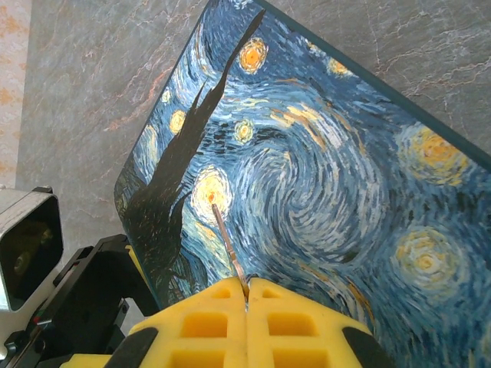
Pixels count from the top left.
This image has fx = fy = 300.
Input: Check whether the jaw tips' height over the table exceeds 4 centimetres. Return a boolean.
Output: True
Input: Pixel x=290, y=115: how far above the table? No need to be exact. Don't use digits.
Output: Six centimetres
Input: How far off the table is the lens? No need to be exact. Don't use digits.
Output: Sixteen centimetres
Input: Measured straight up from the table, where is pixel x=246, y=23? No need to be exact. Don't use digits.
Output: Seven centimetres
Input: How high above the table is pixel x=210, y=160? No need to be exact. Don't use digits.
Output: Seven centimetres
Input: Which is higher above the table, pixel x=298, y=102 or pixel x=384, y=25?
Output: Pixel x=298, y=102
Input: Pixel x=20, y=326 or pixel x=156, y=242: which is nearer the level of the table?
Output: Pixel x=156, y=242
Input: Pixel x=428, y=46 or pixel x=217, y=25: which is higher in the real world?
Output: Pixel x=217, y=25
